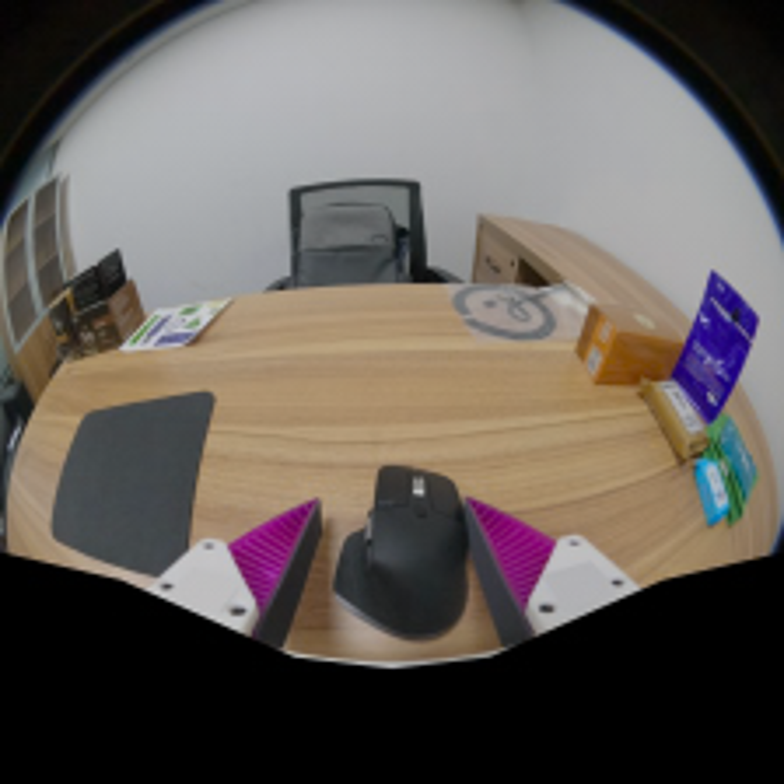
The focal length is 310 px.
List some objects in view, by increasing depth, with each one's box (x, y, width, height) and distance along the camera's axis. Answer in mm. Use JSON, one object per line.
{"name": "orange cardboard box", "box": [578, 304, 104, 81], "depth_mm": 268}
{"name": "white green booklet", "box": [119, 298, 112, 52], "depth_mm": 413}
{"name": "gray backpack", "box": [294, 203, 116, 84], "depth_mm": 770}
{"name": "black office chair", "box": [266, 178, 196, 112], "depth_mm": 829}
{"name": "wooden cabinet", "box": [472, 217, 92, 70], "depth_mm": 889}

